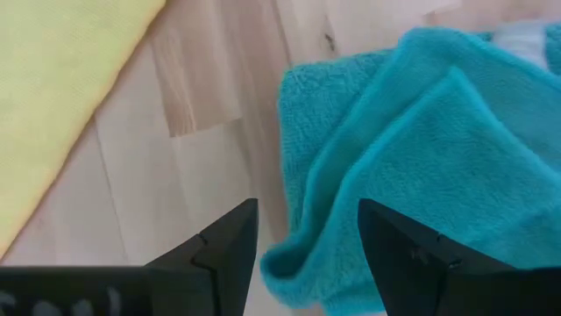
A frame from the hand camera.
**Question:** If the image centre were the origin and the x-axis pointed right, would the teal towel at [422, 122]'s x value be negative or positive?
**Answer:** positive

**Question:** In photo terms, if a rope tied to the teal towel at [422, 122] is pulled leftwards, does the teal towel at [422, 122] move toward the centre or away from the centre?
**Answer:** toward the centre

